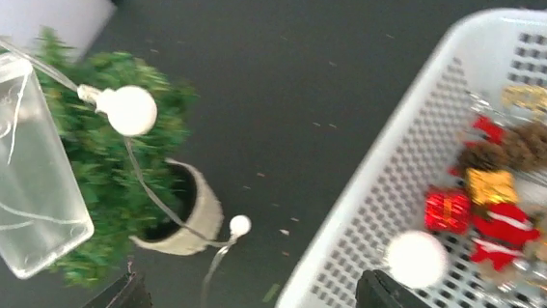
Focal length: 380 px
**Question:** Before grasping, the arm should get the white ball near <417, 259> into the image centre. Should the camera yaw left or right?
**Answer:** right

**Question:** Would a gripper entering from the right border of the photo reach the white ball sooner than one entering from the left border?
**Answer:** yes

**Question:** Would cropping away the right half of the photo leave the red gift box near <447, 206> in it?
**Answer:** no

